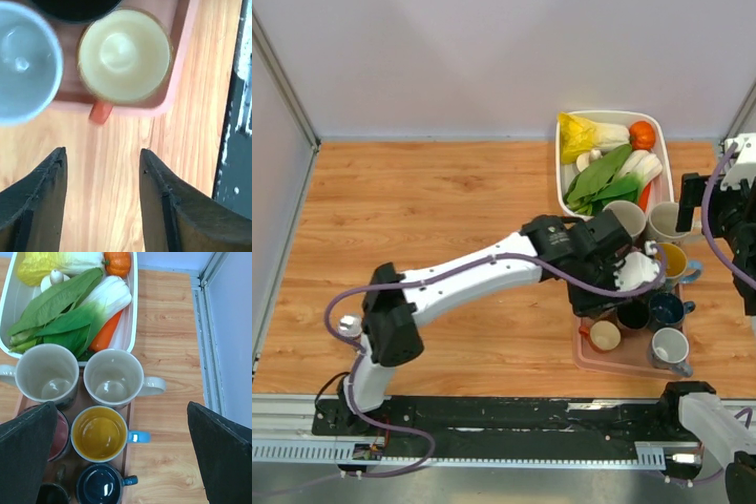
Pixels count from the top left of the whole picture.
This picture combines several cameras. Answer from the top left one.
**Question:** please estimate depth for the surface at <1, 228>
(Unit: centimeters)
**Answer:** Close to 6.1 cm.

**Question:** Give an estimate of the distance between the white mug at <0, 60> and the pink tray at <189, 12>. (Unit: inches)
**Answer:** Estimated: 5.8 in.

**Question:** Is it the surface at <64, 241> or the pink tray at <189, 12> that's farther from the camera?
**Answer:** The surface at <64, 241>, I'd say.

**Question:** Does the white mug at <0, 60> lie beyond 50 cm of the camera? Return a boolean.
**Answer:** false

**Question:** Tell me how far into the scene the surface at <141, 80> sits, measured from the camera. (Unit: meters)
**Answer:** Looks like 0.222 m.

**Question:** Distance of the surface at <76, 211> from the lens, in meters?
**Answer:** Roughly 0.337 m.

